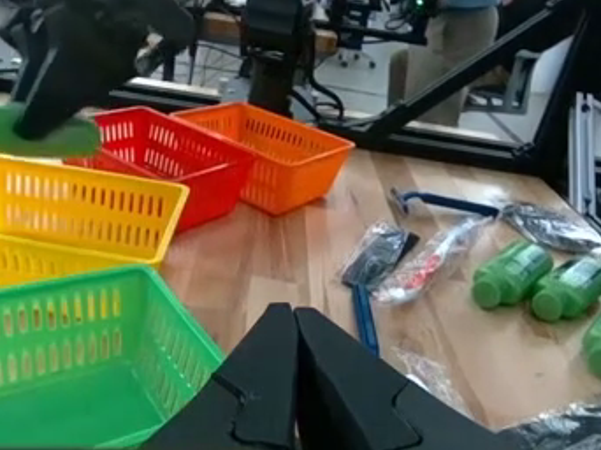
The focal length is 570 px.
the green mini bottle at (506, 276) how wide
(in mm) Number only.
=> 42
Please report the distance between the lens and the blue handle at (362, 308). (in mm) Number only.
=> 446
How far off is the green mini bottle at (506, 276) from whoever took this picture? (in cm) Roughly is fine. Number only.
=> 47
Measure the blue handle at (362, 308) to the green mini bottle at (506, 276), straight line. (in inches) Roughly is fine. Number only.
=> 5
